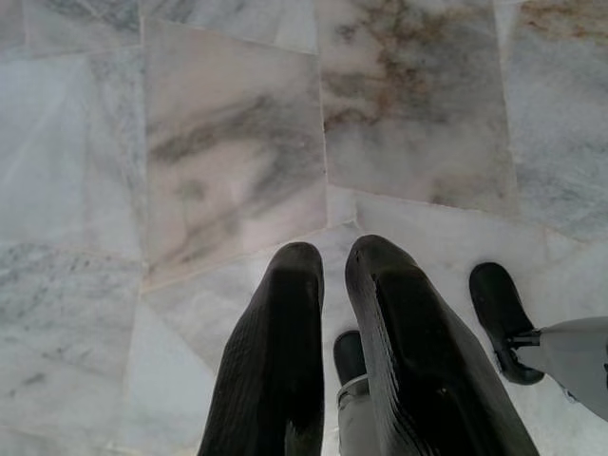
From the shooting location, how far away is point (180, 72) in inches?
28.51

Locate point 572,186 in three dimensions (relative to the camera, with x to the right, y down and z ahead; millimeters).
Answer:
(461, -74, 668)

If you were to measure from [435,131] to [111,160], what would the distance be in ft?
1.965

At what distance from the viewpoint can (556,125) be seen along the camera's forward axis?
67.7 centimetres

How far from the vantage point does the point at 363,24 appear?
2.317 ft

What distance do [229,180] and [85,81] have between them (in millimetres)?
353

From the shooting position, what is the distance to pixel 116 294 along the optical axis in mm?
707

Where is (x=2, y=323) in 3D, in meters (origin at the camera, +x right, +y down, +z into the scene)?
(-0.571, 0.176, 0.721)

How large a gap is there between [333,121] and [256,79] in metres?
0.165

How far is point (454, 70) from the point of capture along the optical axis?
691 millimetres

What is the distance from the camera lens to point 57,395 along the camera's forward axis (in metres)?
0.704

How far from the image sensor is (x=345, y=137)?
689 millimetres

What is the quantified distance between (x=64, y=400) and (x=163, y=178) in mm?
445

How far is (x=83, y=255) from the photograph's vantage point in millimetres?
718

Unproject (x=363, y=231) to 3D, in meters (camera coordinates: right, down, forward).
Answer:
(0.097, 0.004, 0.671)

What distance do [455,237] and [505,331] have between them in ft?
0.550

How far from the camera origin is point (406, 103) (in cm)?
68.9

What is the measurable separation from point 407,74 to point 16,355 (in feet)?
2.902
